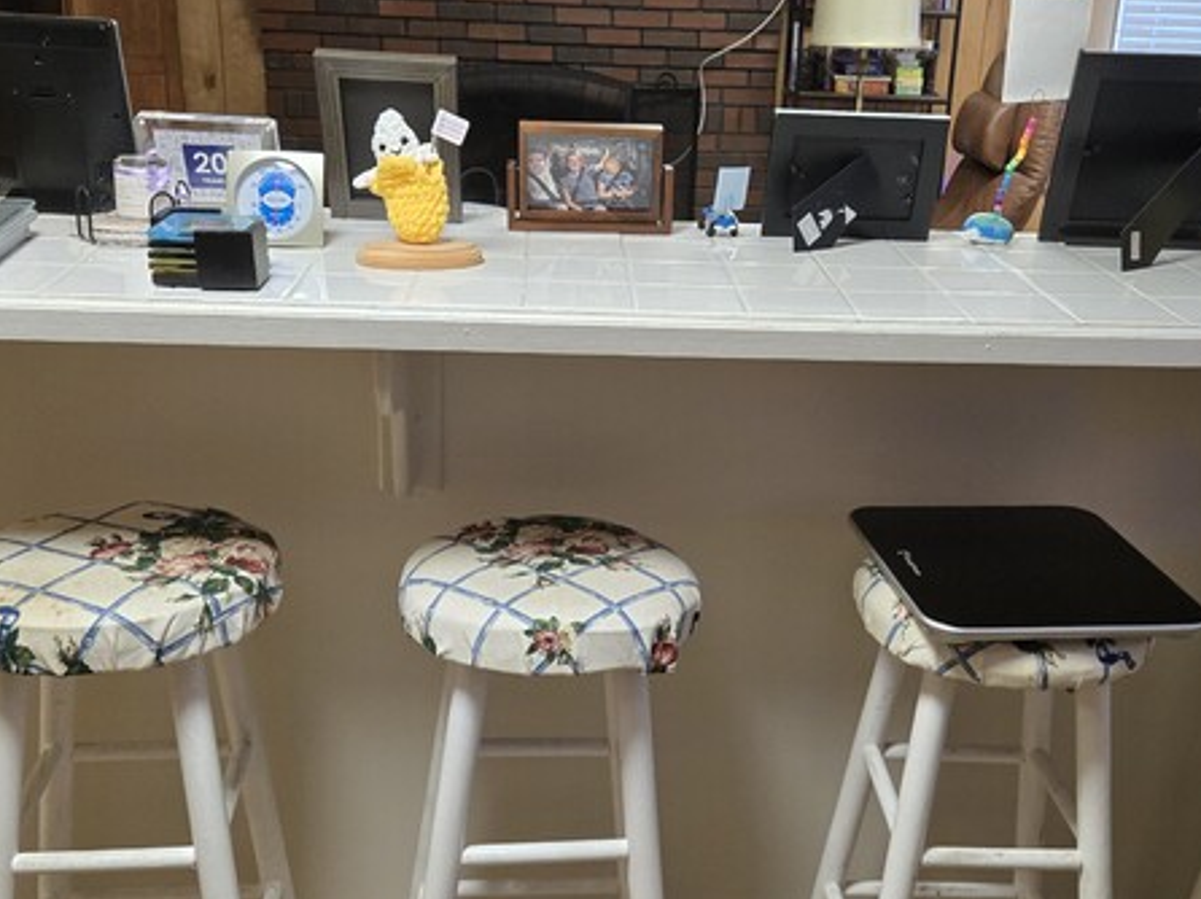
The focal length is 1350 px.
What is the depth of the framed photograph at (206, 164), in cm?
143.5
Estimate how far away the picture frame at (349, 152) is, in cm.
148.2
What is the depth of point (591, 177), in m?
1.558
